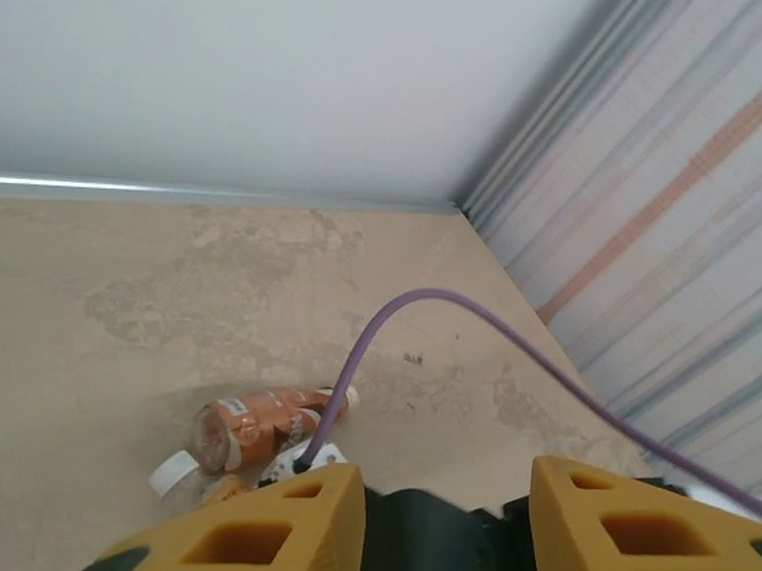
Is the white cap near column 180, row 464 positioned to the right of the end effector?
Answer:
No.
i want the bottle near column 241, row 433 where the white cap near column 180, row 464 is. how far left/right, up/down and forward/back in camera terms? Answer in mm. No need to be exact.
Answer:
left by 35, then down by 15, then back by 32
